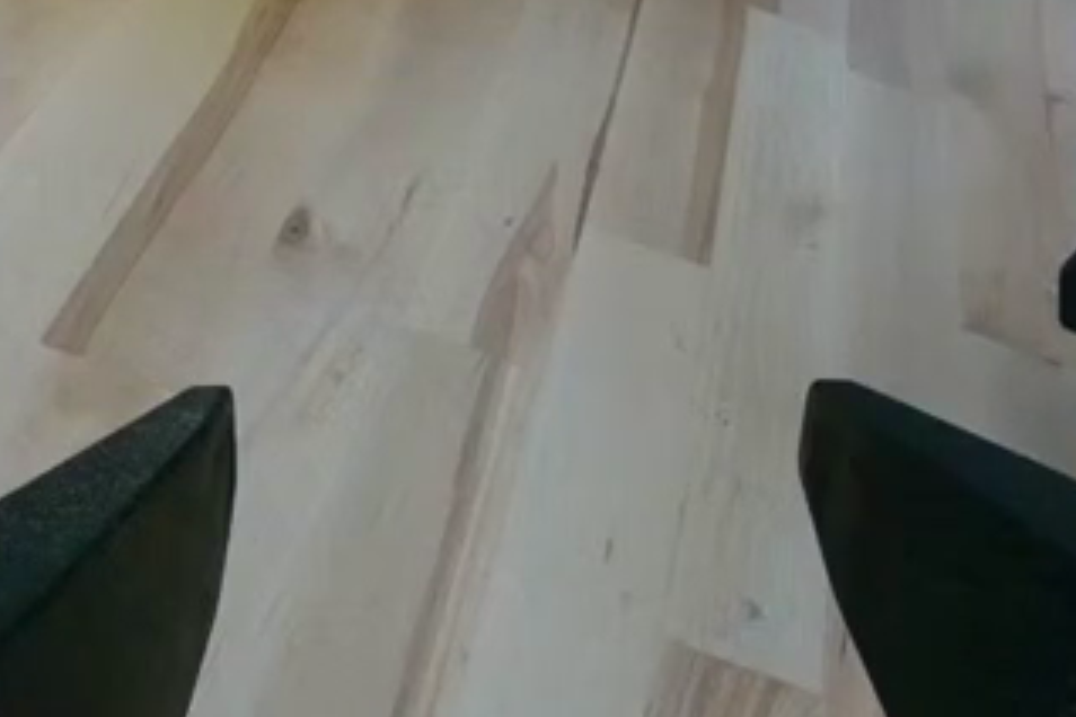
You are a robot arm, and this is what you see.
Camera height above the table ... 10.0 in
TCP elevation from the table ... 6.4 in
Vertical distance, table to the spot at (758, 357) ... 0.0 in
